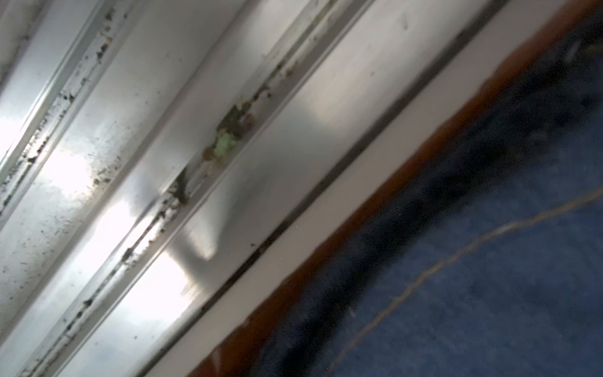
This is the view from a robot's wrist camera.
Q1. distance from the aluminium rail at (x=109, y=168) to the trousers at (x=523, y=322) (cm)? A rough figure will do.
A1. Around 11 cm, point to point.

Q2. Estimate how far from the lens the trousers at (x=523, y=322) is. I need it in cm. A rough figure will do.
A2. 8 cm from the camera.

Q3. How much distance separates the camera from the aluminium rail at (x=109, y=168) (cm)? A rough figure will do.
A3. Approximately 9 cm.

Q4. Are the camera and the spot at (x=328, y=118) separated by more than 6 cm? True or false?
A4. True

